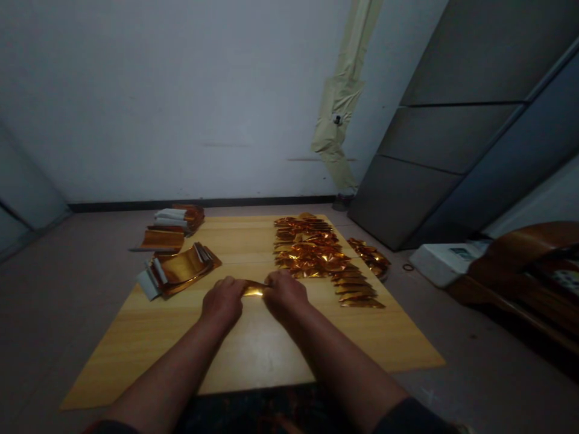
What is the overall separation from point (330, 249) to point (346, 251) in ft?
0.232

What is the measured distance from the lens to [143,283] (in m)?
0.425

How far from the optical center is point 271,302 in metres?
0.385

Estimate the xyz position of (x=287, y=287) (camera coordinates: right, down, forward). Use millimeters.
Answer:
(-5, 190, 390)

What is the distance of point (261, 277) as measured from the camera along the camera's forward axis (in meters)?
0.474

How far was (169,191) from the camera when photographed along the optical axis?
1.575 m

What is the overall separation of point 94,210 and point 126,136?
107.6 centimetres

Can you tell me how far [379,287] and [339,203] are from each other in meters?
1.605

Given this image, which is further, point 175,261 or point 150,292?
point 175,261

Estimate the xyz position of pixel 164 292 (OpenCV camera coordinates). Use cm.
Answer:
(-27.3, 22.1, 38.8)

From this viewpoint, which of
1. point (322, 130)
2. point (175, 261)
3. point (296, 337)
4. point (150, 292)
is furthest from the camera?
point (322, 130)

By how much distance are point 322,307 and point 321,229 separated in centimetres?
33.4

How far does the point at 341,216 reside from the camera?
1828 millimetres

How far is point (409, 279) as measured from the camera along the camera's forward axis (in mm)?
1258

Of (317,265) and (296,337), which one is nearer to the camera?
(296,337)

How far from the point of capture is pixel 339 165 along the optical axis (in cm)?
186.3

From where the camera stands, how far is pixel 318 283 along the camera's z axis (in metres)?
0.482

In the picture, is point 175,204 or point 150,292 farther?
point 175,204

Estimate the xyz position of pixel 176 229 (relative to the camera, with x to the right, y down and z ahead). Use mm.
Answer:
(-368, 54, 580)

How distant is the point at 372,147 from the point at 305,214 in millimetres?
1492

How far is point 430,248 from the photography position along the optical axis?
122.9cm

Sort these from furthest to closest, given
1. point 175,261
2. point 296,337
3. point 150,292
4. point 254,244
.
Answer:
point 254,244, point 175,261, point 150,292, point 296,337

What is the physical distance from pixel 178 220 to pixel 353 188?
188.4 centimetres
